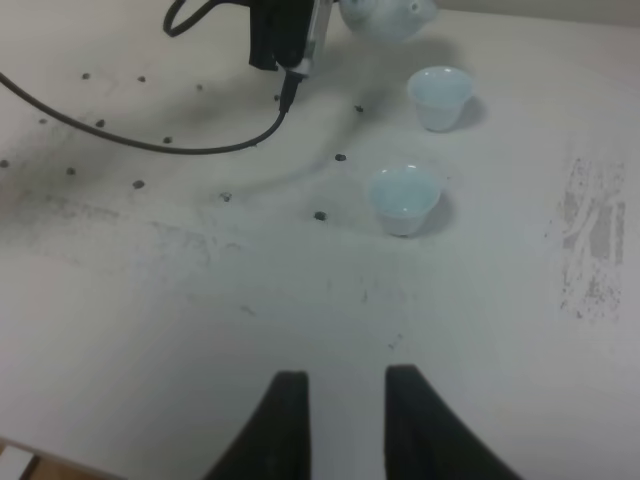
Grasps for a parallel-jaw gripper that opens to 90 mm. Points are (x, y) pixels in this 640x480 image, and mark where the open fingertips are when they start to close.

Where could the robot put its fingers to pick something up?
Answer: [[393, 106], [481, 113]]

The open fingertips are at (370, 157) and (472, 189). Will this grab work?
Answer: No

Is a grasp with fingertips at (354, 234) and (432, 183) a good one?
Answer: Yes

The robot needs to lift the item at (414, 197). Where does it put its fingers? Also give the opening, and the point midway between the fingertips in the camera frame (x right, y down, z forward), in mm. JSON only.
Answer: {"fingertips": [[352, 208], [450, 216]], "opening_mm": 75, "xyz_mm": [62, -8, 387]}

